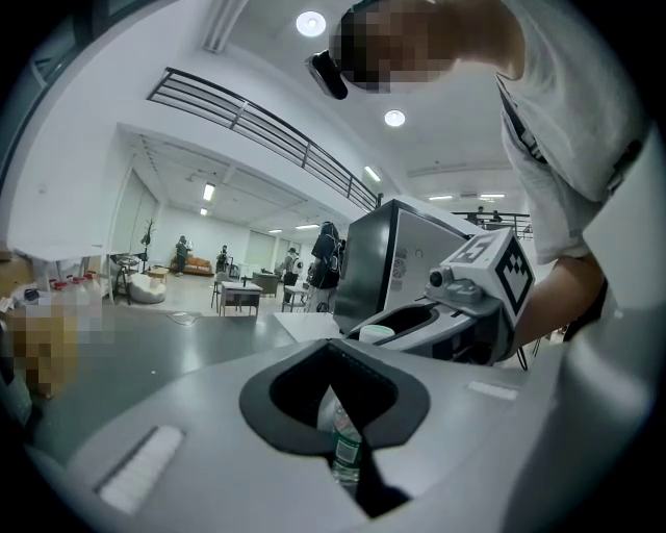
how far away is pixel (384, 343) from the camera in this shot
=> 0.13 m
how far away is pixel (220, 171) from the camera in this shot
=> 2.62 m
how far away is pixel (209, 250) from the camera in this shot
=> 5.62 m
how far away is pixel (300, 144) from the camera in this shot
=> 2.84 m
how far away is pixel (388, 163) from the camera in this shot
=> 5.30 m
how far away is pixel (348, 131) from the camera in this shot
=> 3.78 m
Could you estimate how far pixel (211, 264) is from the camera?
=> 5.72 m
